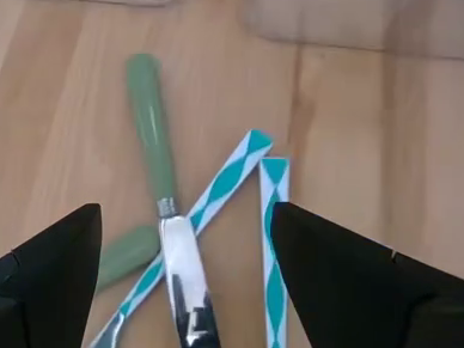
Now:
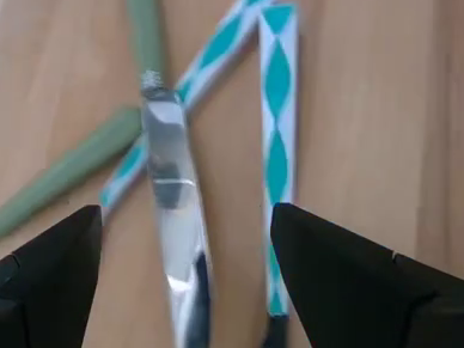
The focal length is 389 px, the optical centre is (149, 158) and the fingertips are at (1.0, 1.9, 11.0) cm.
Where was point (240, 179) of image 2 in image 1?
[243, 301]
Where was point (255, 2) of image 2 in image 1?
[254, 151]
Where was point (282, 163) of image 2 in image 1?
[280, 291]
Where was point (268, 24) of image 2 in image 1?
[268, 174]
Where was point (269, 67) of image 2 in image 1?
[268, 210]
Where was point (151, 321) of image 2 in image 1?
out of view
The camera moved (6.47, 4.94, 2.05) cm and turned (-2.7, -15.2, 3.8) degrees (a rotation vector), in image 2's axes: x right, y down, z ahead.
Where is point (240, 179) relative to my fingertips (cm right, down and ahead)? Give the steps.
Match in image 1: (243, 301)
Lens distortion: small
Corrected for the turn = (243, 301) rotated by (2.7, 15.2, -3.8) degrees = (370, 284)
Disparity in x = 370 - 240 = 130 px
Pixels from centre = 370 - 149 = 221 px
Depth = (focal length * move right - pixels from centre * move ahead) / disparity = (389 * 6.47 - 221 * 2.05) / 130 = (2516.83 - 453.05) / 130 = 2063.78 / 130 = 15.9 cm
Right of the camera = (x - centre x) * depth / focal length = (240 - 149) * 15.9 / 389 = 3.7 cm
Down from the camera = (y - centre y) * depth / focal length = (179 - 158) * 15.9 / 389 = 0.9 cm
From the fingertips = (right, down, depth) - fingertips = (3.7, 0.9, 15.9) - (1.0, 1.9, 11.0) = (2.7, -1.0, 4.9) cm
Would closing now pinch that exact spot? no
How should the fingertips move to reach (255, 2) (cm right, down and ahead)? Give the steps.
Match in image 1: (254, 151)
Lens distortion: small
Corrected for the turn = (254, 151) rotated by (2.7, 15.2, -3.8) degrees = (375, 119)
Disparity in x = 375 - 255 = 120 px
Pixels from centre = 375 - 149 = 226 px
Depth = (focal length * move right - pixels from centre * move ahead) / disparity = (389 * 6.47 - 226 * 2.05) / 120 = (2516.83 - 463.3) / 120 = 2053.53 / 120 = 17.1 cm
Right of the camera = (x - centre x) * depth / focal length = (255 - 149) * 17.1 / 389 = 4.7 cm
Down from the camera = (y - centre y) * depth / focal length = (2 - 158) * 17.1 / 389 = -6.9 cm
From the fingertips = (right, down, depth) - fingertips = (4.7, -6.9, 17.1) - (1.0, 1.9, 11.0) = (3.7, -8.8, 6.1) cm
Would closing now pinch that exact spot? no
